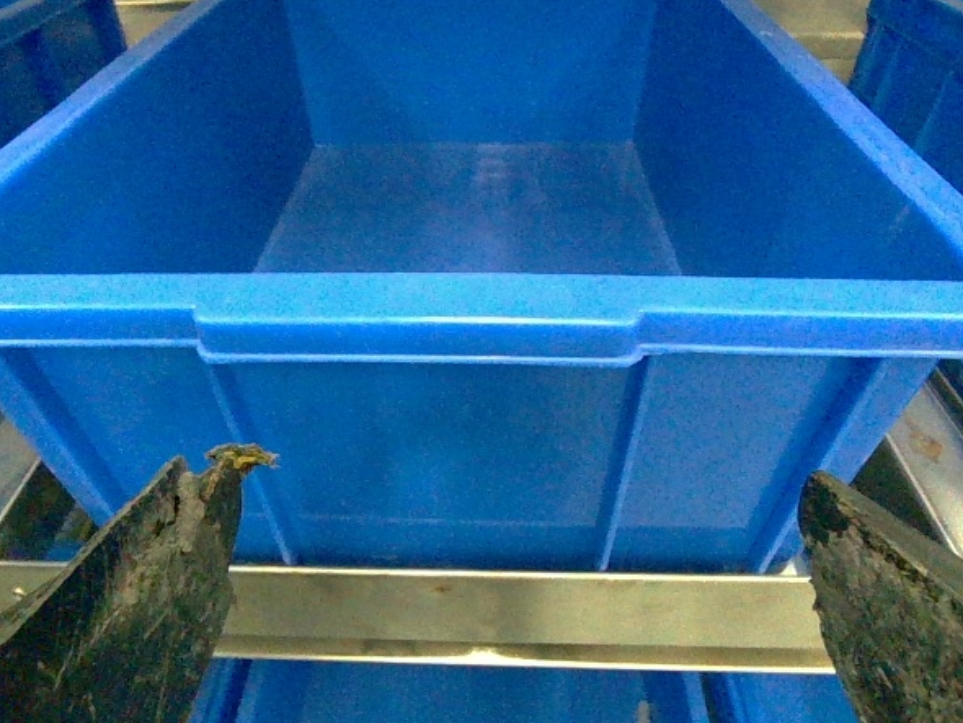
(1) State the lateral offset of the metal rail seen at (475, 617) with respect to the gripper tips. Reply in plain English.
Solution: 0.4 cm left to line up with the metal rail seen at (475, 617).
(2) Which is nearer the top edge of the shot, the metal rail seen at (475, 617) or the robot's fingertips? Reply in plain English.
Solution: The robot's fingertips are closer to the top edge than the metal rail seen at (475, 617).
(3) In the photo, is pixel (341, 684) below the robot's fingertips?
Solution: Yes.
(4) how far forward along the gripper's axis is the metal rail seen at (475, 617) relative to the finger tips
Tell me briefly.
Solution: 10.6 cm more.
